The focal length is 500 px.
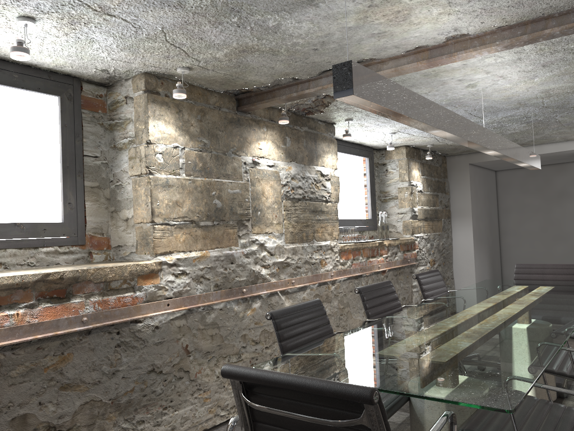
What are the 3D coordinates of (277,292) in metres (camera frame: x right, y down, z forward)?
(-0.07, 0.56, 3.66)

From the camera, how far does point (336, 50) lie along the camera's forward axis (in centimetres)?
263

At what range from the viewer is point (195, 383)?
9.78 ft

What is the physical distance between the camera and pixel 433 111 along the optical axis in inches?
84.8

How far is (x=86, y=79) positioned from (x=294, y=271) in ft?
6.45

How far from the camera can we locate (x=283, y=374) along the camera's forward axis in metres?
1.29

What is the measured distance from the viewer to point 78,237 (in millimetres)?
2824

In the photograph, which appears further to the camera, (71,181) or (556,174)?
(556,174)

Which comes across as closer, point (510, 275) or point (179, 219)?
point (179, 219)

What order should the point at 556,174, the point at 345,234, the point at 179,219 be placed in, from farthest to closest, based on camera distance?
1. the point at 556,174
2. the point at 345,234
3. the point at 179,219

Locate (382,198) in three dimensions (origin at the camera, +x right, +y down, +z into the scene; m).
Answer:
(1.14, -0.20, 5.96)

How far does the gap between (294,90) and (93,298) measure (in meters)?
1.74

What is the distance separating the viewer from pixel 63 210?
276 cm

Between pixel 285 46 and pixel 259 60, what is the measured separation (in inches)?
9.4

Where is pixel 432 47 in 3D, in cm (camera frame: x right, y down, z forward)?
(77, -89, 264)

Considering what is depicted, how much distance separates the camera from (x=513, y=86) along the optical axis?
3.49 meters

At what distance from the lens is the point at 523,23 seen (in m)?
2.37

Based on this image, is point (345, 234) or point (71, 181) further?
point (345, 234)

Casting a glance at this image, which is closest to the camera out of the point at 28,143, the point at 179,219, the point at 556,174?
the point at 28,143

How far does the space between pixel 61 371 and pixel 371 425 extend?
171 centimetres

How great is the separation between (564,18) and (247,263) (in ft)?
7.45

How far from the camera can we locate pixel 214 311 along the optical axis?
314 cm

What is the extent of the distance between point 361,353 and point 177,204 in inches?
58.6
